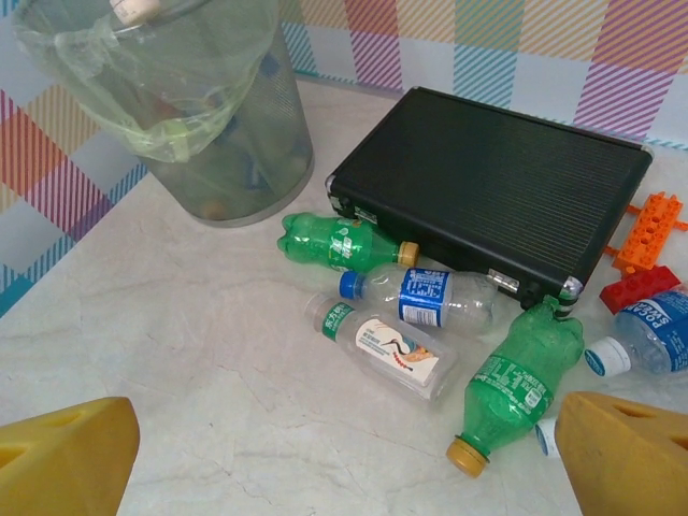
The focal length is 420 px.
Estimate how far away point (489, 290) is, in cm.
39.7
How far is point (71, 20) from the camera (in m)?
0.472
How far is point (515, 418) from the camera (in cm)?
33.2
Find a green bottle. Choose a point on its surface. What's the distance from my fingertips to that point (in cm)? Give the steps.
Where the fingertips would meet: pixel (345, 418), depth: about 9.3 cm
Green bottle: pixel (510, 392), depth: about 33.7 cm
Ahead = object depth - fingertip depth = 33.7 - 9.3 = 24.4 cm
Right of the fingertips: about 13.6 cm
Down from the fingertips: about 7.2 cm
Straight-line distance = sqrt(ahead^2 + right^2 + down^2) = sqrt(24.4^2 + 13.6^2 + 7.2^2) = 28.8 cm
